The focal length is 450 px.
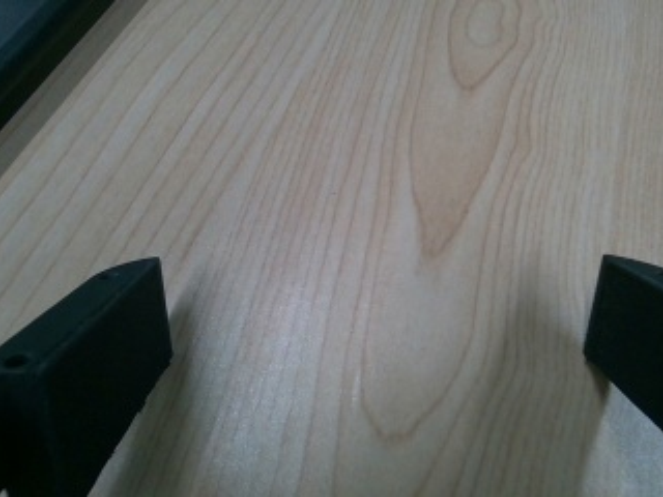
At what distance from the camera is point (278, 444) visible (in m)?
0.078

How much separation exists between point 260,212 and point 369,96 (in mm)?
44

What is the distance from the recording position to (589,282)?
0.091 meters

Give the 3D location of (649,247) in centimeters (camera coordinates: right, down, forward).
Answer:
(6.8, 0.0, 9.6)

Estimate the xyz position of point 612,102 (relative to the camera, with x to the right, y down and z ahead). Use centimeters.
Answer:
(7.3, -3.8, 11.7)

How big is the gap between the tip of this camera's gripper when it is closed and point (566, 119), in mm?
65

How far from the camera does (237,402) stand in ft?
0.269

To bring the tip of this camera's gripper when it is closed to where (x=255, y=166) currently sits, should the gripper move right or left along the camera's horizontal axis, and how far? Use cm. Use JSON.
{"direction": "left", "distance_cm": 2.7}

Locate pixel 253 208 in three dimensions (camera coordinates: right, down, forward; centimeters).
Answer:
(-1.7, -0.9, 10.1)

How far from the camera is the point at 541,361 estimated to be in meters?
0.085

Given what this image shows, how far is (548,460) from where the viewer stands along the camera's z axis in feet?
0.253

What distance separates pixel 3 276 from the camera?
0.309ft

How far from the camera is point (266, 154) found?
0.108 m

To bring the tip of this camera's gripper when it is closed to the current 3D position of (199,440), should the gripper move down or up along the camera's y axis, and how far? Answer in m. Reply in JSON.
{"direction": "down", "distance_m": 0.025}

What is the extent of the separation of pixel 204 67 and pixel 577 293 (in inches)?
4.22

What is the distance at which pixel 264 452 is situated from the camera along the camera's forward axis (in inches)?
3.07

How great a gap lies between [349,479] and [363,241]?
4.6 centimetres

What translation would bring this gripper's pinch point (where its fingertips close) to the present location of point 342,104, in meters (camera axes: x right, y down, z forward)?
(-0.006, -0.045, 0.002)

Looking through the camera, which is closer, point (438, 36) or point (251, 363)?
point (251, 363)

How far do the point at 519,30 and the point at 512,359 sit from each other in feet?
0.325

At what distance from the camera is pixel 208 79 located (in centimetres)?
12.1

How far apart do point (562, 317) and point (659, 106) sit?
70 mm

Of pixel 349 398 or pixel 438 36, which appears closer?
pixel 349 398

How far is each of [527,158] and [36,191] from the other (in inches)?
4.59
